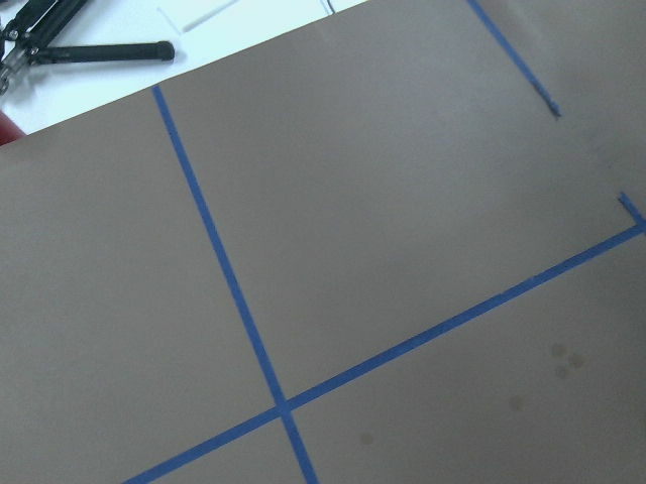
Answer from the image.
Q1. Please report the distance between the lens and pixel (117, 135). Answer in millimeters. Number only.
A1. 533

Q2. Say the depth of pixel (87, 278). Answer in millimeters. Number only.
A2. 475

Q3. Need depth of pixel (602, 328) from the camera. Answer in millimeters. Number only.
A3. 442

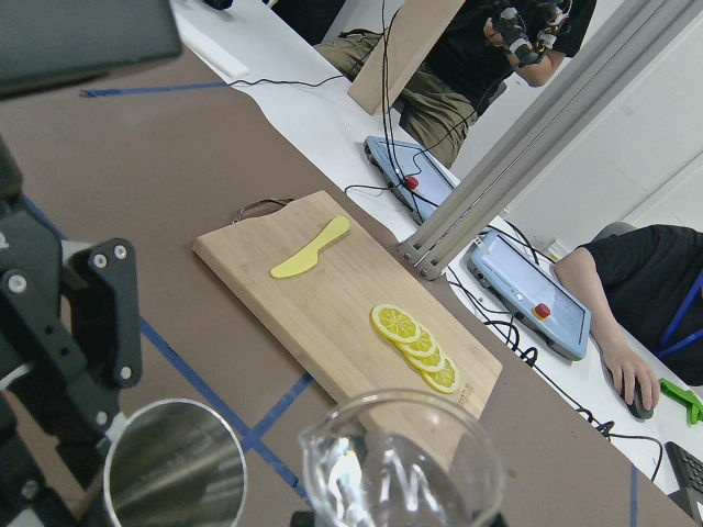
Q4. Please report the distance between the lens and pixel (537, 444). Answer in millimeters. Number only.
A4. 603

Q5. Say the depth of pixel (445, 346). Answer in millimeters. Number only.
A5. 598

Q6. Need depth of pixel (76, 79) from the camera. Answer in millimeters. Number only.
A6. 105

